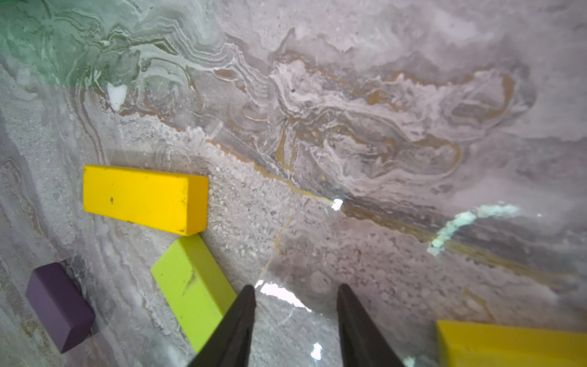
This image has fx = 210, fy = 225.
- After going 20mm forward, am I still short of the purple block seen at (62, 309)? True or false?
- True
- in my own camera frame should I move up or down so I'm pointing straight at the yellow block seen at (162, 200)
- Up
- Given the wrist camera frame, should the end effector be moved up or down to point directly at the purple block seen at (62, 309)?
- Down
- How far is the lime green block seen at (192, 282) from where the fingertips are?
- Approx. 56mm
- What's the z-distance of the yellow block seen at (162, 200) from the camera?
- Approx. 113mm
